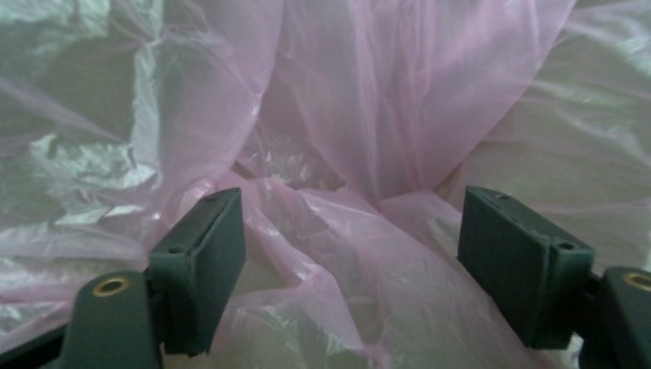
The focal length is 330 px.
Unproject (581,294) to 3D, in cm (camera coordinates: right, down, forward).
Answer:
(5.0, 2.1, 6.4)

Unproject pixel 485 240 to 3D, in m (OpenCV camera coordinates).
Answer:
(0.042, 0.015, 0.087)

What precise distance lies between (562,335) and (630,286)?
0.056 feet

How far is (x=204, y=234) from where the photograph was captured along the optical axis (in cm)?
7.2

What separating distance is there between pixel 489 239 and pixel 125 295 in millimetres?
81

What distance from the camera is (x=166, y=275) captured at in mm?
62

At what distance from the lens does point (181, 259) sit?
0.06 meters

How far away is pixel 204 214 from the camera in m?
0.08

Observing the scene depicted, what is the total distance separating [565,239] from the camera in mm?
67

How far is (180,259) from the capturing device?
0.06 meters

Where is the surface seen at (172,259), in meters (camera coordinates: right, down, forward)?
(-0.028, 0.014, 0.062)

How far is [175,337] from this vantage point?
0.07 metres

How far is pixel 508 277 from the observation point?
0.08 metres

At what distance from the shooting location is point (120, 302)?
0.179 ft
